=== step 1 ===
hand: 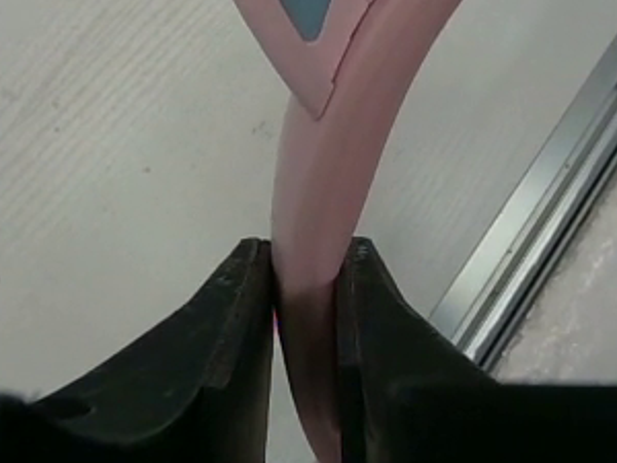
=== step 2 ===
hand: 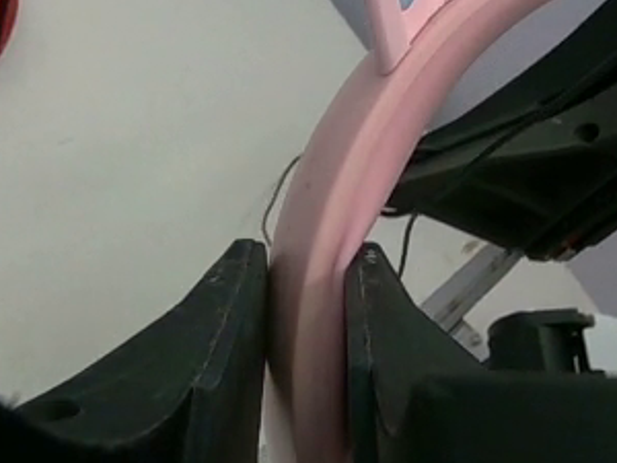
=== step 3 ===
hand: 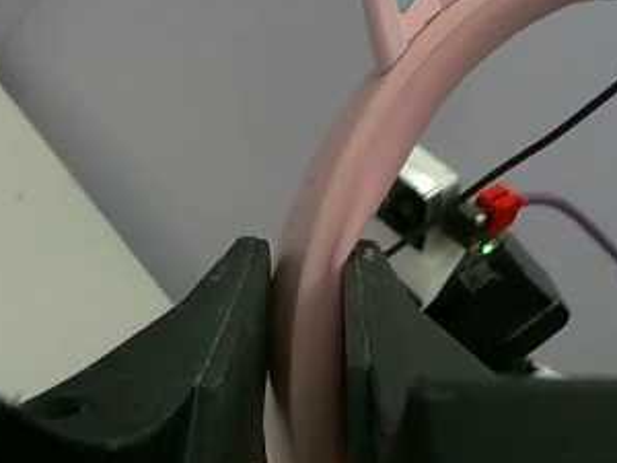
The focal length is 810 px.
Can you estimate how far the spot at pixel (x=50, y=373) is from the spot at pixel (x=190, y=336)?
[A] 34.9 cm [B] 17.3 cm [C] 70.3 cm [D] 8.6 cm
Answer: C
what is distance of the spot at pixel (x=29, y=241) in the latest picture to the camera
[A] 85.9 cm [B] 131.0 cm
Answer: A
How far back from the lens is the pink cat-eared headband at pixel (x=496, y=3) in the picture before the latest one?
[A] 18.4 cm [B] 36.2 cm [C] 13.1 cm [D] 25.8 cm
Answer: C
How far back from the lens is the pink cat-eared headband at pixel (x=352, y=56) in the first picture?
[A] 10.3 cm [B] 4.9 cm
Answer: A
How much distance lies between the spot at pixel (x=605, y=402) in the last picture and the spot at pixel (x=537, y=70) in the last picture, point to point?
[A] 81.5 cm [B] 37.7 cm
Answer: A
